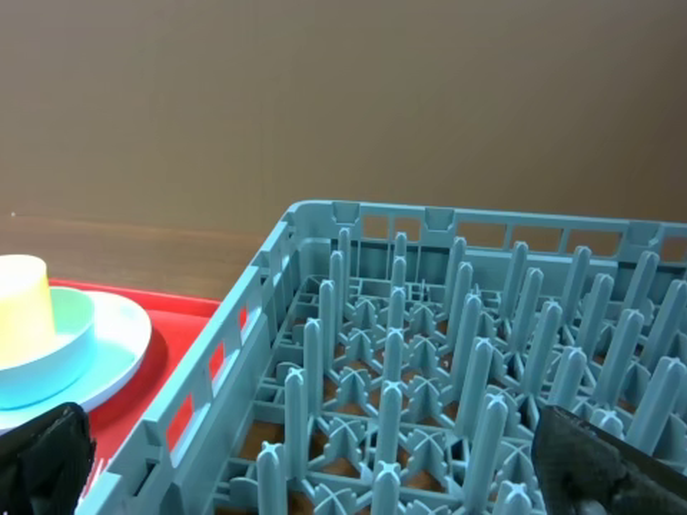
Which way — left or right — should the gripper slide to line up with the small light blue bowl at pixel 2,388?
Left.

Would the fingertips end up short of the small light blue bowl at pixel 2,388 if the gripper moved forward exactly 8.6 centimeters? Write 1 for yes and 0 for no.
1

